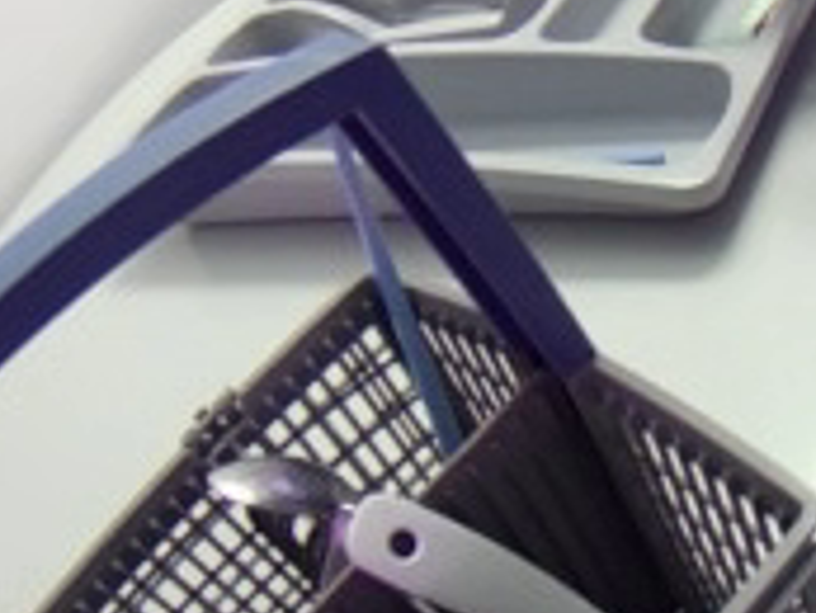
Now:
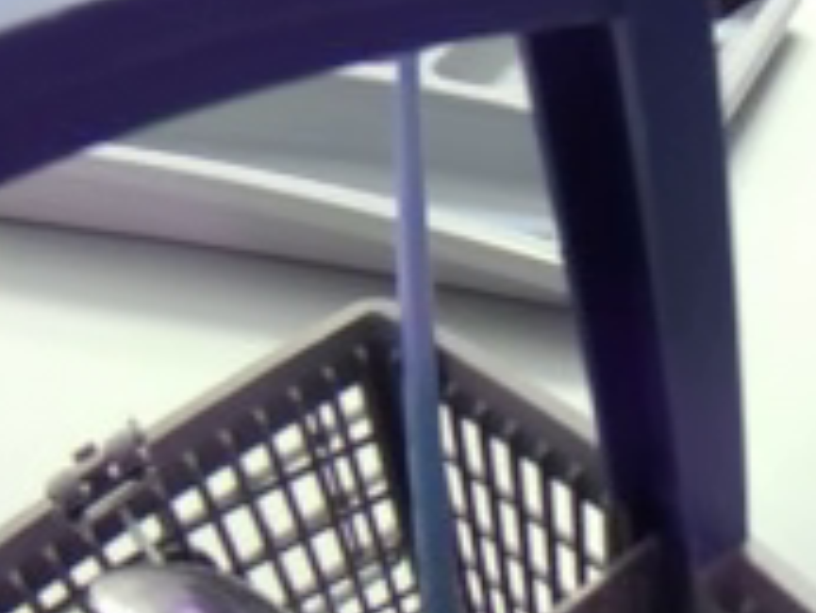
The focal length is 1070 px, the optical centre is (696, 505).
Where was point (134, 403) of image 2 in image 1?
hidden
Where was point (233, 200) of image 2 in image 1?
hidden
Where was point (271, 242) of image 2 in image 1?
hidden
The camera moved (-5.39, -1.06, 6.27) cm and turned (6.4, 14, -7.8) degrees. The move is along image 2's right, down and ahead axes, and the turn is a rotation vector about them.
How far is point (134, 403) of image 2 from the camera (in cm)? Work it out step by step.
Same point in image 1: hidden, so can't triangulate
Depth ≈ 33.4 cm
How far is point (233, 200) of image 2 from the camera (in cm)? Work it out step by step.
Same point in image 1: hidden, so can't triangulate
Depth ≈ 34.4 cm
